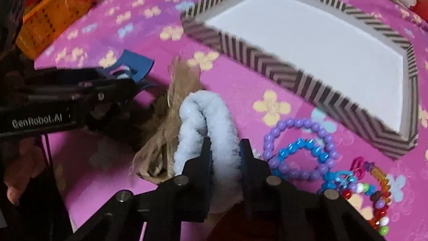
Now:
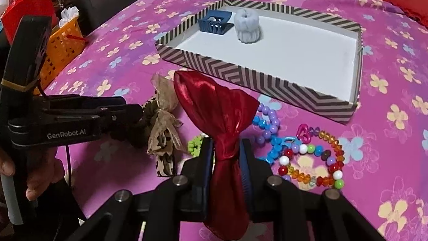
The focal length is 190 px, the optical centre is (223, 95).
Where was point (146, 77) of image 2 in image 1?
[163, 56]
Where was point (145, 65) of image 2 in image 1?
[163, 39]
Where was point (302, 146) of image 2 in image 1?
[359, 186]
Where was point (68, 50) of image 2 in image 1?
[72, 10]
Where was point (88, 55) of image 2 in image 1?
[93, 18]
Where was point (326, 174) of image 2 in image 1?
[371, 216]
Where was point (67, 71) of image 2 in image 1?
[67, 35]
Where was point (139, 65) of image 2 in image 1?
[155, 38]
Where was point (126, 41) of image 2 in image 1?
[140, 6]
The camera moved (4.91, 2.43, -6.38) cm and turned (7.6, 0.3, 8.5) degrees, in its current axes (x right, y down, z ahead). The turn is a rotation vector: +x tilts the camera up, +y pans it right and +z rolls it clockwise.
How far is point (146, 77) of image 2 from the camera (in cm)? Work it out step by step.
Same point in image 1: (163, 56)
Lens distortion: too large to triangulate
Estimated depth ≈ 31.7 cm
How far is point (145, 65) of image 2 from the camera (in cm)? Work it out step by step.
Same point in image 1: (163, 39)
Lens distortion: too large to triangulate
Estimated depth ≈ 34.8 cm
